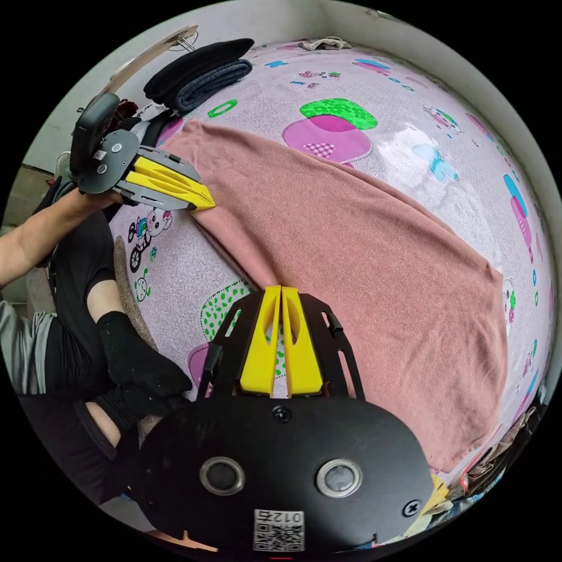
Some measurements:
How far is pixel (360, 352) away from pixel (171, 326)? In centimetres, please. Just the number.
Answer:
28.2
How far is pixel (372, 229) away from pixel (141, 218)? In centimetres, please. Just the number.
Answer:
44.8
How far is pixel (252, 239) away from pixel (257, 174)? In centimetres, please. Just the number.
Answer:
10.3
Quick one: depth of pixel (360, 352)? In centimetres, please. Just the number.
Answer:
15.8
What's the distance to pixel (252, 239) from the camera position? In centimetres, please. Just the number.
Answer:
19.2
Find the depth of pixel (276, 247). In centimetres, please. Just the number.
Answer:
18.1
